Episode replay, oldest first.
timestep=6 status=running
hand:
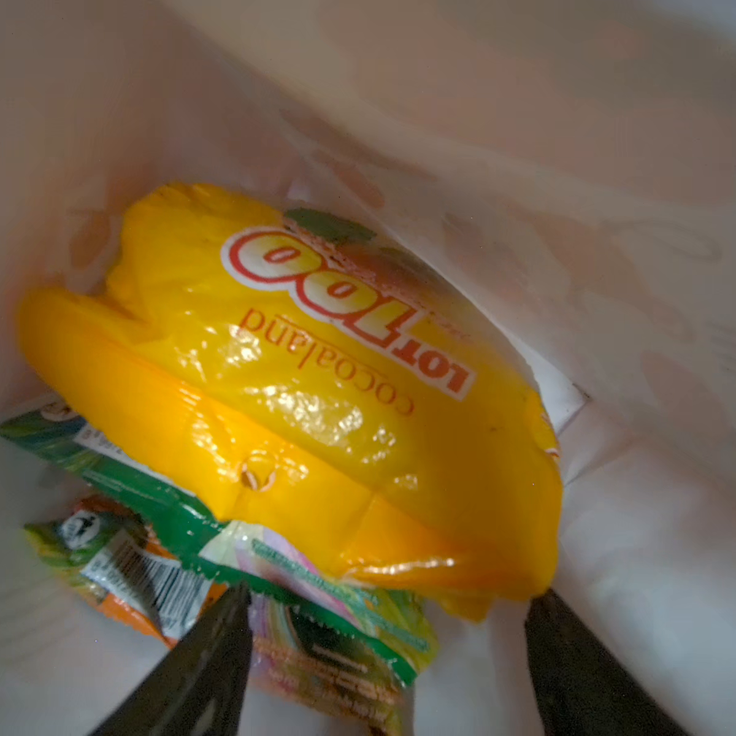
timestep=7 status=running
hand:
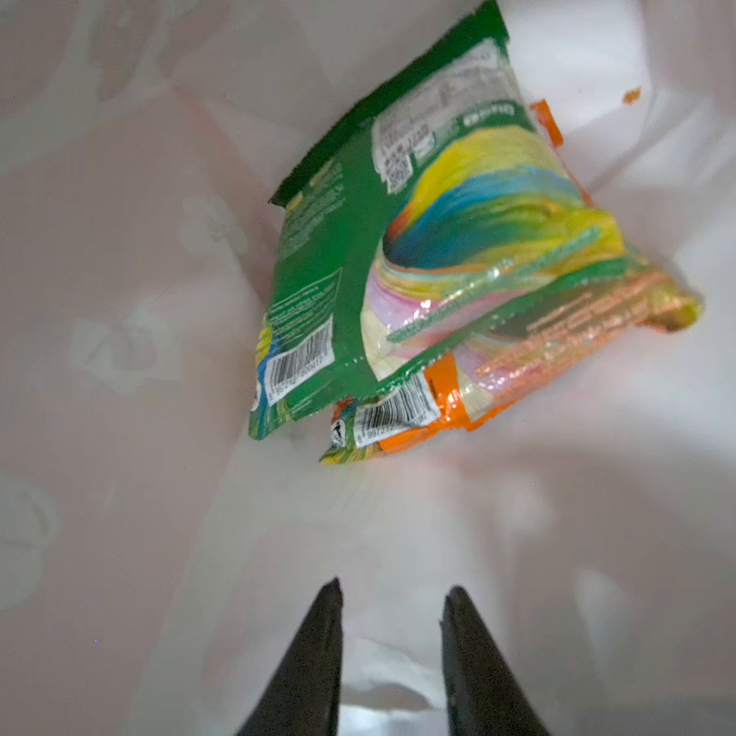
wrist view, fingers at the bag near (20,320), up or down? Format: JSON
{"result": "up"}

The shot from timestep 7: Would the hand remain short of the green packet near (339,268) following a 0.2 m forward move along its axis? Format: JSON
{"result": false}

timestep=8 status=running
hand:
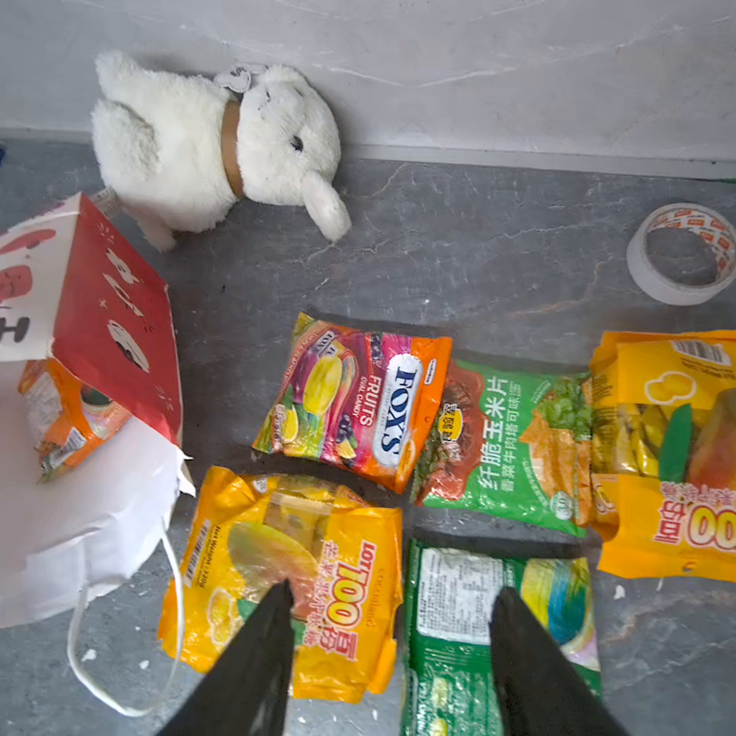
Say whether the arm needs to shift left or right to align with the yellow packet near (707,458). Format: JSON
{"result": "right"}

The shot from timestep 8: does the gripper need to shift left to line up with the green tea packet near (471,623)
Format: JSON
{"result": false}

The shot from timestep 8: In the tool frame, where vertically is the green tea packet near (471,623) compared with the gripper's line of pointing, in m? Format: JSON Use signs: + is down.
{"down_m": 0.209}

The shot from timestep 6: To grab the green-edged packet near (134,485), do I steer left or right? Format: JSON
{"result": "left"}

